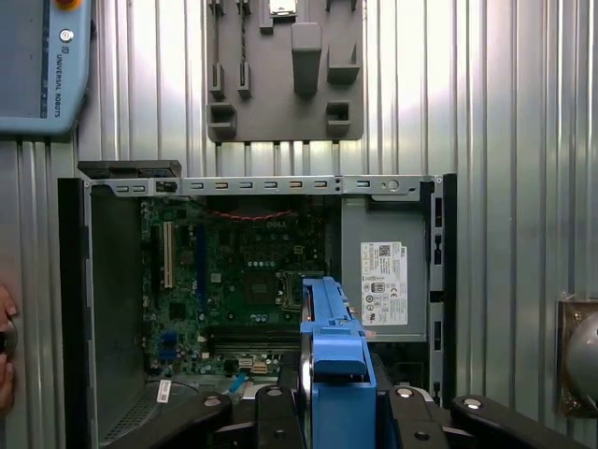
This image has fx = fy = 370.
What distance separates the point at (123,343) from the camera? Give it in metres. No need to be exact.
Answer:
Approx. 0.43 metres.
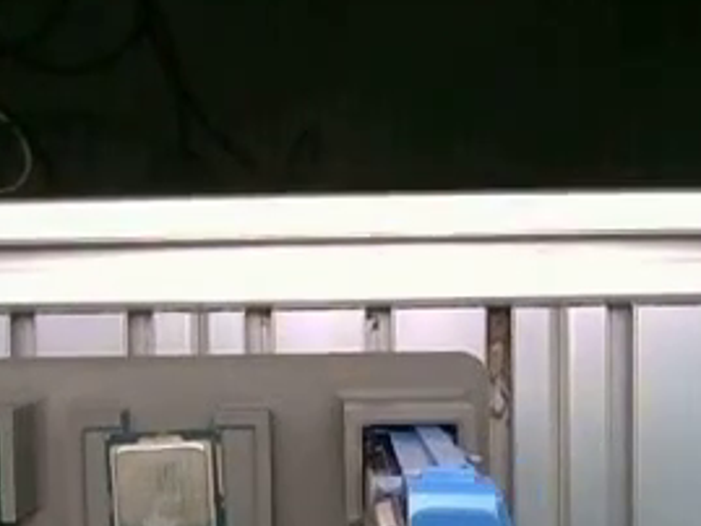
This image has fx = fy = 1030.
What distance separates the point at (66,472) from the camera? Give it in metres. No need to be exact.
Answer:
Approx. 0.33 metres.
